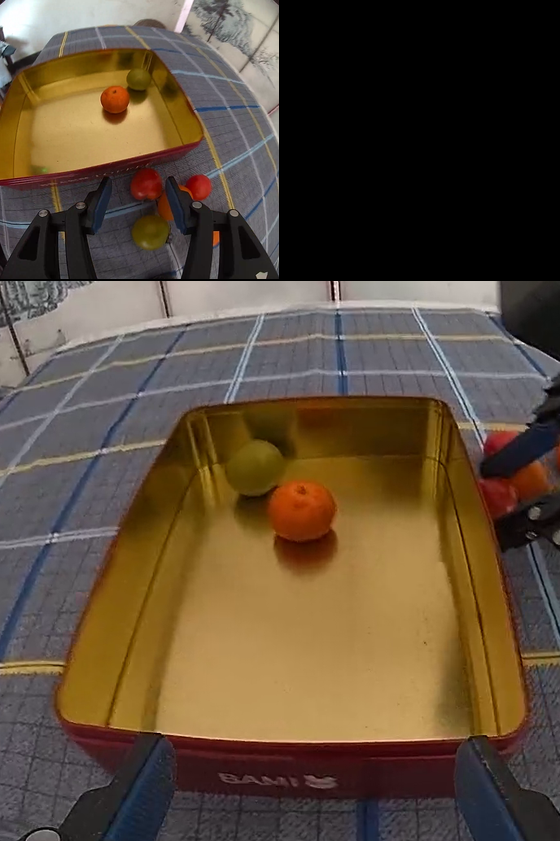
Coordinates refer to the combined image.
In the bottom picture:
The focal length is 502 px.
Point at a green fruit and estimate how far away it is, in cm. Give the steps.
Position in the image: (256, 468)
Opposite edges: (231, 487), (280, 451)
Span in the image = √((280 - 231)² + (487 - 451)²) = 61 px
Physical span ≈ 3.9 cm
Distance = focal length · physical span / span in the image = 502 · 3.9 / 61 = 32.1 cm
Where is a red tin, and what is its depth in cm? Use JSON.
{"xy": [276, 779], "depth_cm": 17.7}
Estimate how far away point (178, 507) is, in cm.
31.3
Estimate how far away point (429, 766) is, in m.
0.161
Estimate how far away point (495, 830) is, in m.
0.085
